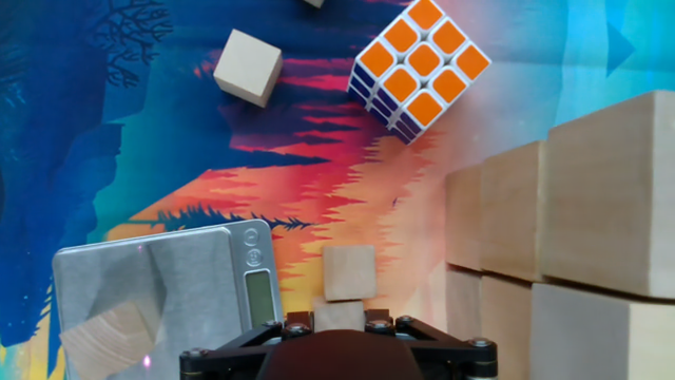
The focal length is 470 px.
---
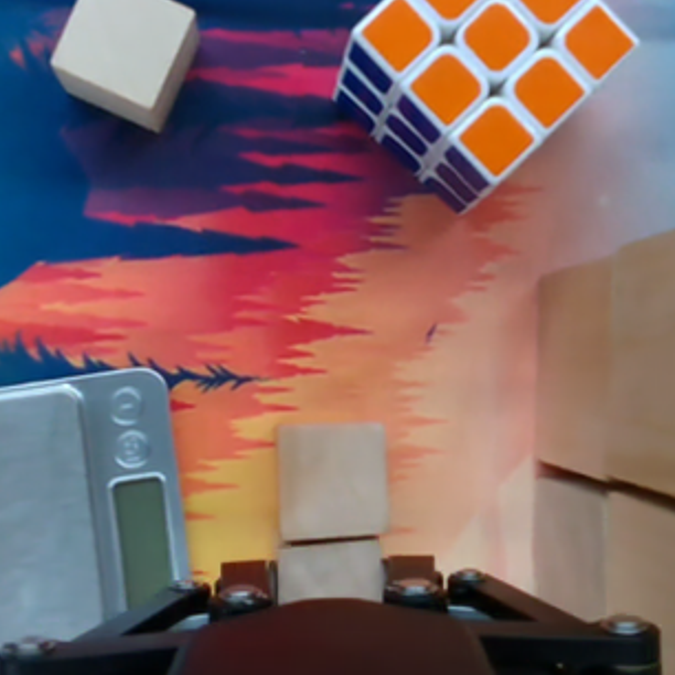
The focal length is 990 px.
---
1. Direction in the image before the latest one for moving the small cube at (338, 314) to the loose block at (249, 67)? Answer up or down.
up
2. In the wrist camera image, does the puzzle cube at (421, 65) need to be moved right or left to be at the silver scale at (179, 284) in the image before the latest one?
left
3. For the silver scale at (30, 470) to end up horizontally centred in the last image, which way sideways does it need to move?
right
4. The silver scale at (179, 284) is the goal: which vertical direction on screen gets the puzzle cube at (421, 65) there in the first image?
down
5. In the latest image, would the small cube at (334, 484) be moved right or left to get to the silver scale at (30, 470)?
left
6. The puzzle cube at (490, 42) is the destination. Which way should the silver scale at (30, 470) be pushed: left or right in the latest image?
right
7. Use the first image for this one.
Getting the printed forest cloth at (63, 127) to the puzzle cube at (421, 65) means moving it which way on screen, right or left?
right
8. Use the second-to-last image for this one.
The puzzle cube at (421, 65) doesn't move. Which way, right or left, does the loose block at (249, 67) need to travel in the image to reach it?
right
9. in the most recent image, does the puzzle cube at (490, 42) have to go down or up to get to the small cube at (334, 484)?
down
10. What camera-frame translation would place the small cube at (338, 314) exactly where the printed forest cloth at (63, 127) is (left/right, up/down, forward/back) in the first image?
169 mm to the left, 109 mm up, 25 mm forward
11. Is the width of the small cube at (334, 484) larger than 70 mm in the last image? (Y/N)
N
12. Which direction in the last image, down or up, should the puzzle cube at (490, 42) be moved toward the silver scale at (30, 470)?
down
